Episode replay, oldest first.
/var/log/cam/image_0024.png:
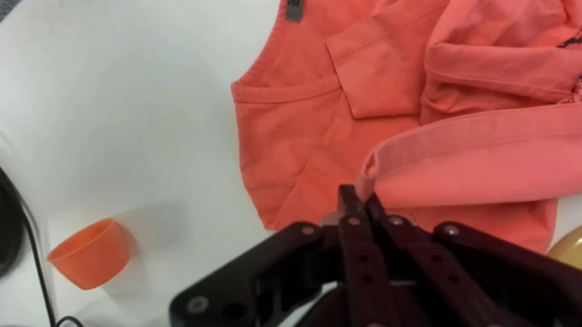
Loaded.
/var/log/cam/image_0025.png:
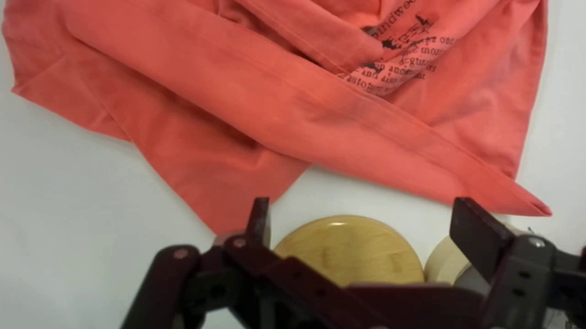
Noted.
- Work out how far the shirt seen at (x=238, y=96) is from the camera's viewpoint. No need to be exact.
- 25 cm
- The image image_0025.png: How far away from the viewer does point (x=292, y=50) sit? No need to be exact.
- 24 cm
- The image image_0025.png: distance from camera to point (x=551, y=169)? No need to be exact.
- 32 cm
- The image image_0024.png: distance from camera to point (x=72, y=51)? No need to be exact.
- 30 cm
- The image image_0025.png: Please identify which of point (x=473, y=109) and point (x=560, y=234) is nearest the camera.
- point (x=473, y=109)
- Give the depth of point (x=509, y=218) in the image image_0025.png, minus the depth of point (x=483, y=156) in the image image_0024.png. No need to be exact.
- 13 cm
